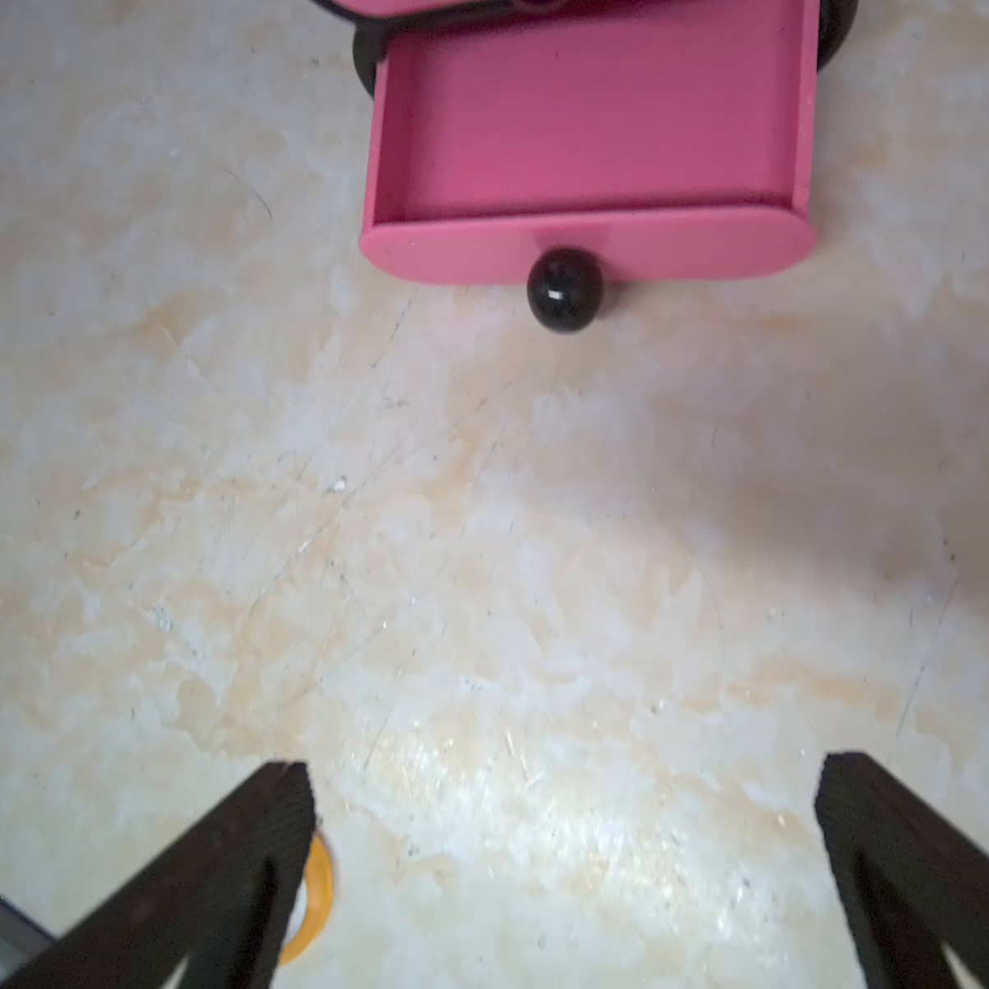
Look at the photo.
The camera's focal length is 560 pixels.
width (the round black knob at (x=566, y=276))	3.0 cm.
